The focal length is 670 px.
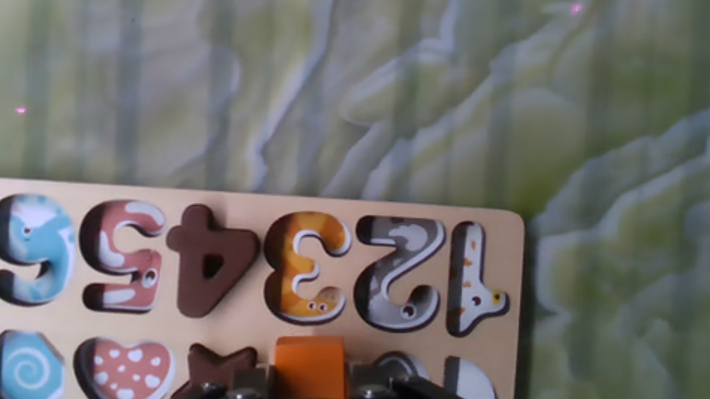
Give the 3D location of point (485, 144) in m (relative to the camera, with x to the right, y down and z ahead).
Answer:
(0.055, -0.023, 0.288)

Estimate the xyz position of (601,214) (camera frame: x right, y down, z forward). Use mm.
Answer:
(103, 6, 289)

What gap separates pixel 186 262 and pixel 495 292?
0.13 meters

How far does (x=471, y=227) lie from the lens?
0.29 meters

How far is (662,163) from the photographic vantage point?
28.8cm

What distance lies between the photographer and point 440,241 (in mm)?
285

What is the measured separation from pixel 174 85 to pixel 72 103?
4.5 cm

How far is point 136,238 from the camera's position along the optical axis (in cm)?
28.4

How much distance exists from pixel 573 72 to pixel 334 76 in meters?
0.10

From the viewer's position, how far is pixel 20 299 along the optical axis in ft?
0.95

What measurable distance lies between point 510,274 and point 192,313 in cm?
13.3

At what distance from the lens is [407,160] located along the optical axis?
28.9cm

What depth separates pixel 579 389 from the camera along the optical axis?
29.3 cm

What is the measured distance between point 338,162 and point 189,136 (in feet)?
0.22

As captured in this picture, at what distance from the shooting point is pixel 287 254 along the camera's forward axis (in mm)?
286

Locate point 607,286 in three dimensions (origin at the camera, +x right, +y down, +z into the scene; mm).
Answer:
(106, 36, 291)

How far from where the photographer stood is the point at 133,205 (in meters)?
0.29

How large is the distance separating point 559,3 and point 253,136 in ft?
0.46
